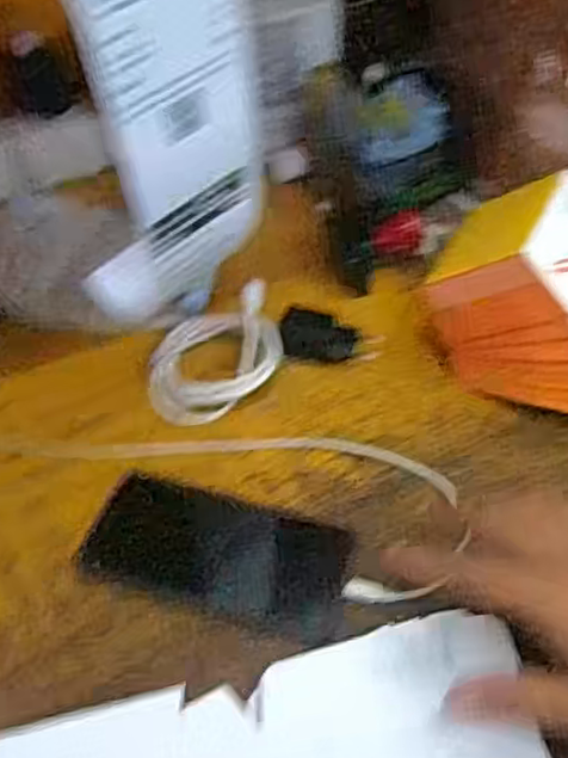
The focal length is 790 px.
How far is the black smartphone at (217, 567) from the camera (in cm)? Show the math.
Edge pixels: (88, 530), (345, 602)
Physical size across the line of sight ≈ 16.5 cm
Size in pixels = √((345 - 88)² + (602 - 530)²) = 267 px
Depth = focal length × physical size / size in pixels = 790 × 16.5 / 267 = 48.8 cm
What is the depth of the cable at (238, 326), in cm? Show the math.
Edge pixels: (149, 401), (277, 326)
Physical size across the line of sight ≈ 10.8 cm
Size in pixels = √((277 - 149)² + (401 - 326)²) = 148 px
Depth = focal length × physical size / size in pixels = 790 × 10.8 / 148 = 57.6 cm
